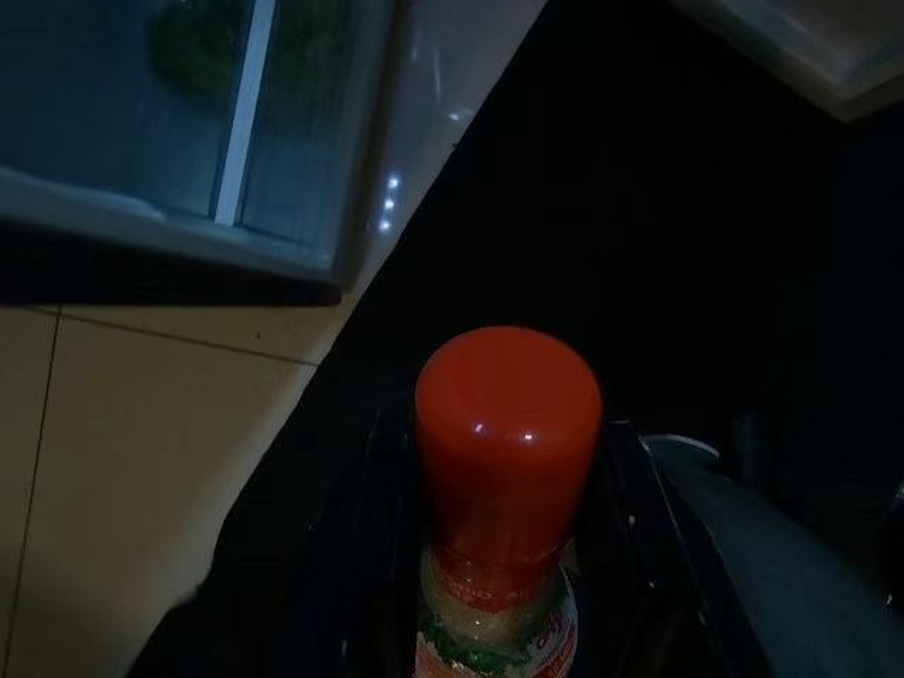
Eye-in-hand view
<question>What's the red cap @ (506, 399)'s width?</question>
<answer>2.3 cm</answer>
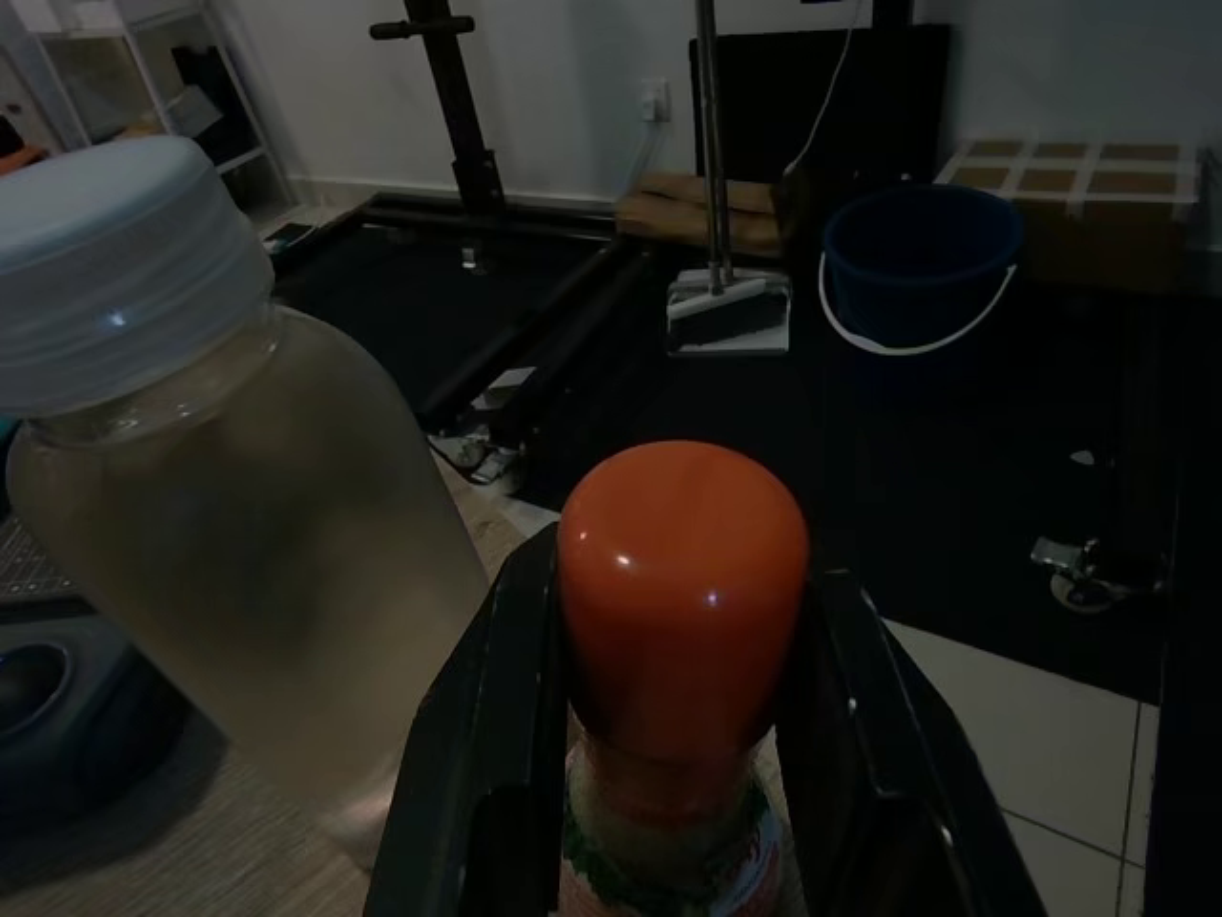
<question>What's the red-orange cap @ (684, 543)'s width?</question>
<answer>2.3 cm</answer>
